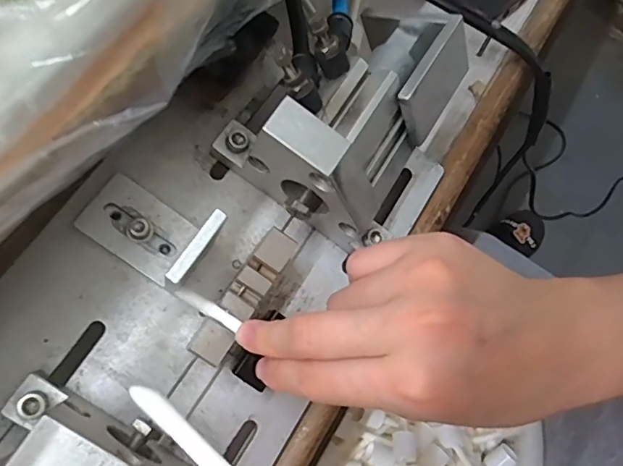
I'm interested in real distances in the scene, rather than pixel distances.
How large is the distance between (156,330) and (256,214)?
80 mm

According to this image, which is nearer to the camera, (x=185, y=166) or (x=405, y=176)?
(x=185, y=166)

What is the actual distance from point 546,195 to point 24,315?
1.203m

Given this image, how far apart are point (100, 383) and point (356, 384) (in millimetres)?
134

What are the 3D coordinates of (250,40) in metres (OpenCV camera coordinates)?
(-0.032, -0.101, 0.268)

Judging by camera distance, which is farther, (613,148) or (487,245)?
(613,148)

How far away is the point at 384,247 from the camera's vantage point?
210mm

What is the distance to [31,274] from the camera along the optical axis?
9.62 inches

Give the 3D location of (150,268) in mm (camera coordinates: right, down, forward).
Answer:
(-80, 18, 253)

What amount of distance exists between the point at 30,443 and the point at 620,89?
57.81 inches

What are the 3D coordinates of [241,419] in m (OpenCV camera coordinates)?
(-0.035, 0.095, 0.259)

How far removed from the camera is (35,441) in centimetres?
17.4

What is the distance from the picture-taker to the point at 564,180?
1191 millimetres

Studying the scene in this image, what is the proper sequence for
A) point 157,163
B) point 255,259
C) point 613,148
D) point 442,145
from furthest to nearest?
point 613,148 → point 442,145 → point 157,163 → point 255,259

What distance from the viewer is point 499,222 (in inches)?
42.67

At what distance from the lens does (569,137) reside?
48.47 inches

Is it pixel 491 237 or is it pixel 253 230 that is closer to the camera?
pixel 253 230

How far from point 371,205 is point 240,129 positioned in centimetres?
8.0

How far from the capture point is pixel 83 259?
0.826 ft

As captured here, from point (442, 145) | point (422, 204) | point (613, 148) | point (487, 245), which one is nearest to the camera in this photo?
point (422, 204)

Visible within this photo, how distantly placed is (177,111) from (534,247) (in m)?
0.952

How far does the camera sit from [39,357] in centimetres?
23.9

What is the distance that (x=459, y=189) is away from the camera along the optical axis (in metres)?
0.327
